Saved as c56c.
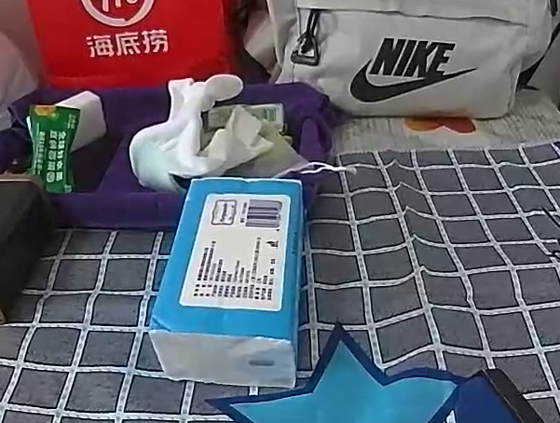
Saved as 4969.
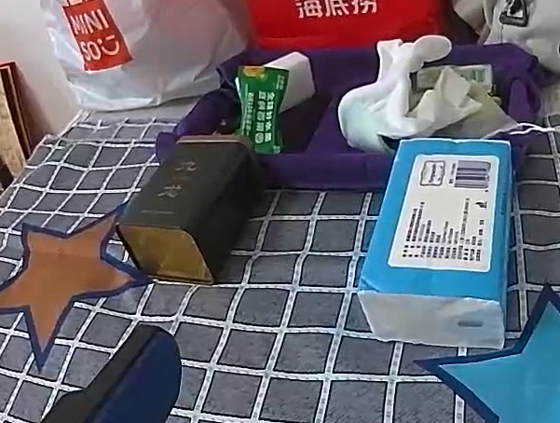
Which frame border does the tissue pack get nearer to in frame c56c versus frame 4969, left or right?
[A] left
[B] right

A

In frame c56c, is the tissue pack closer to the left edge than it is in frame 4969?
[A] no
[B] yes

B

